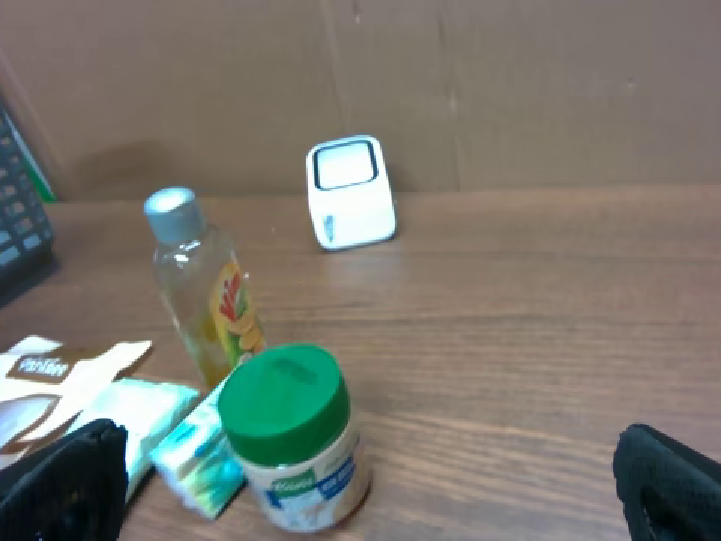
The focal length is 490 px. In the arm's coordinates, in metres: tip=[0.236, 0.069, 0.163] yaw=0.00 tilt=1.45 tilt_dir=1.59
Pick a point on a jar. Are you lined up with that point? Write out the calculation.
Jar: pixel (292, 433)
Spot straight below the gripper: below the picture
Offset right in the picture ≈ -0.059 m
Offset up in the picture ≈ 0.090 m
Picture right, in the arm's axes = (cos(yaw), sin(yaw)) = (cos(0.00), sin(0.00)) = (1.000, 0.000)
Picture up, in the arm's axes = (-sin(yaw), cos(yaw)) = (0.000, 1.000)
Move = offset right × picture right + offset up × picture up = -0.059 × (1.000, 0.000) + 0.090 × (0.000, 1.000) = (-0.059, 0.090) m
Goal = tip + move = (0.236, 0.069) + (-0.059, 0.090) = (0.177, 0.159) m
Distance to move = √((-0.059)² + 0.090²) = 0.108 m
Lined up (within 0.02 m)? 0.108 ≥ 0.02, so no
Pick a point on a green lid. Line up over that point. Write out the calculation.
Green lid: pixel (283, 400)
Spot straight below the gripper: below the picture
Offset right in the picture ≈ -0.066 m
Offset up in the picture ≈ 0.109 m
Picture right, in the arm's axes = (cos(yaw), sin(yaw)) = (cos(0.00), sin(0.00)) = (1.000, 0.000)
Picture up, in the arm's axes = (-sin(yaw), cos(yaw)) = (0.000, 1.000)
Move = offset right × picture right + offset up × picture up = -0.066 × (1.000, 0.000) + 0.109 × (0.000, 1.000) = (-0.066, 0.109) m
Goal = tip + move = (0.236, 0.069) + (-0.066, 0.109) = (0.170, 0.178) m
Distance to move = √((-0.066)² + 0.109²) = 0.127 m
Lined up already (within 0.02 m)? 0.127 ≥ 0.02, so no
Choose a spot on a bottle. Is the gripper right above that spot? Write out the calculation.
Bottle: pixel (202, 283)
Spot straight below the gripper: below the picture
Offset right in the picture ≈ -0.125 m
Offset up in the picture ≈ 0.188 m
Picture right, in the arm's axes = (cos(yaw), sin(yaw)) = (cos(0.00), sin(0.00)) = (1.000, 0.000)
Picture up, in the arm's axes = (-sin(yaw), cos(yaw)) = (0.000, 1.000)
Move = offset right × picture right + offset up × picture up = -0.125 × (1.000, 0.000) + 0.188 × (0.000, 1.000) = (-0.125, 0.188) m
Goal = tip + move = (0.236, 0.069) + (-0.125, 0.188) = (0.111, 0.257) m
Distance to move = √((-0.125)² + 0.188²) = 0.226 m
Lined up (within 0.02 m)? 0.226 ≥ 0.02, so no
